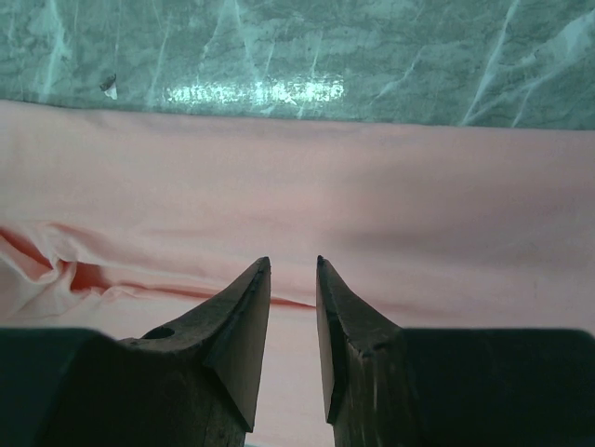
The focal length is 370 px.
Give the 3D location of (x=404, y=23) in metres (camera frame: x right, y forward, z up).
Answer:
(0.045, 0.164, 0.089)

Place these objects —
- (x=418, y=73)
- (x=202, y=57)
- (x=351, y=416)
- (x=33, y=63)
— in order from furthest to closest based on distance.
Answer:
(x=33, y=63)
(x=202, y=57)
(x=418, y=73)
(x=351, y=416)

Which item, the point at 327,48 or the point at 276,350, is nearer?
the point at 327,48

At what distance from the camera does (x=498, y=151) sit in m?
0.169

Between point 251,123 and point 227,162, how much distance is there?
0.026 metres

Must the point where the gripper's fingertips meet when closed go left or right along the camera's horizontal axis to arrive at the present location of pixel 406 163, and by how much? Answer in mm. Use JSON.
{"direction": "right", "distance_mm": 56}

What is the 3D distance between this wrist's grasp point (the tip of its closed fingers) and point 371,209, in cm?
6.4

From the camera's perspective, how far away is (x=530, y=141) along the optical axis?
0.164 metres

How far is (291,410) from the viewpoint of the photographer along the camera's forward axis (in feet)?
0.805

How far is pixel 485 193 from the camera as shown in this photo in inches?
6.91

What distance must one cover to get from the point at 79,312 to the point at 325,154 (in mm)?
221

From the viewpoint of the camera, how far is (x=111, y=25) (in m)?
0.201

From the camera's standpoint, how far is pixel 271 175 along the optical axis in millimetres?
201

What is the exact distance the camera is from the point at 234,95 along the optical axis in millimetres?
194

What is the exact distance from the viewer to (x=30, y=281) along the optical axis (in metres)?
0.252

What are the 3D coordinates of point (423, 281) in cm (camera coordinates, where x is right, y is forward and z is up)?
(6.4, 19.6, -3.2)

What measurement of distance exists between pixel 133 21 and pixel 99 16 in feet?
0.071

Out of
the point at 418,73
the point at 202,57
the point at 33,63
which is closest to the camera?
the point at 418,73

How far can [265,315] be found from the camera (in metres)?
0.142

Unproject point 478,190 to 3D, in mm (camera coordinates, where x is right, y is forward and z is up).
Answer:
(84, 176, 15)

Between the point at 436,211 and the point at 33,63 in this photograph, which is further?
the point at 33,63

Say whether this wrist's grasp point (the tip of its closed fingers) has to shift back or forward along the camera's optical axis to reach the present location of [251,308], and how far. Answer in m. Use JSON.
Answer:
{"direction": "back", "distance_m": 0.044}

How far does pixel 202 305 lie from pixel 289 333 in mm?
141

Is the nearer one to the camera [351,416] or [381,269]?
[351,416]

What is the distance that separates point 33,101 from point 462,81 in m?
0.252

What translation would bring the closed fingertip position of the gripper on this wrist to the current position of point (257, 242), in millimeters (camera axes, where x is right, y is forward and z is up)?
(-23, 66, 6)

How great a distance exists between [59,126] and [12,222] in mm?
73
